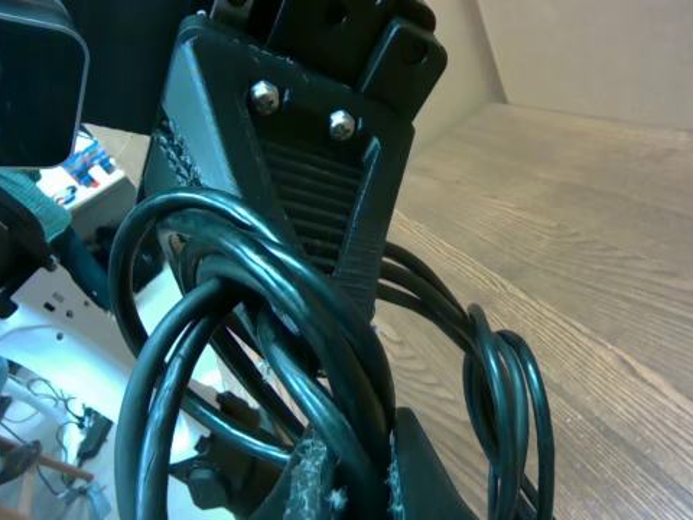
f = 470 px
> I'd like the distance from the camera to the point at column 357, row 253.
Around 4.1 inches.
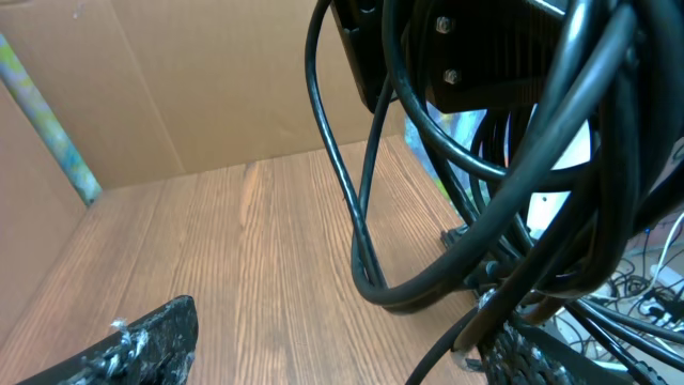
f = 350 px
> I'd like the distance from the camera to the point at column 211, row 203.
Around 31.2 inches.
